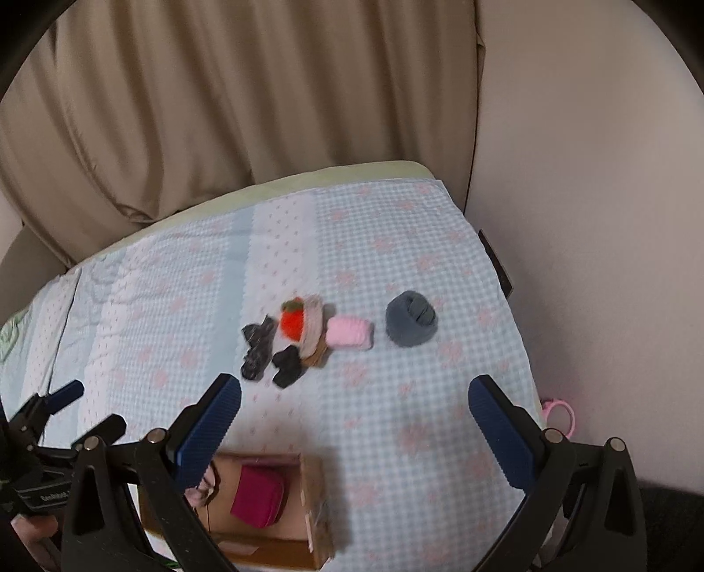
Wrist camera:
Between the box near 315,505 and the pouch near 258,495, how far is it (cm)? A rough figure will do.

9 centimeters

What does the grey sock near 411,324 measure across (cm)? A rough figure will do.

9 centimeters

Of the grey sock near 411,324 and the box near 315,505, which sits deeper in the scene?

the grey sock

What is the depth value of the pouch near 258,495 (cm)? A rough figure will do.

29 centimeters

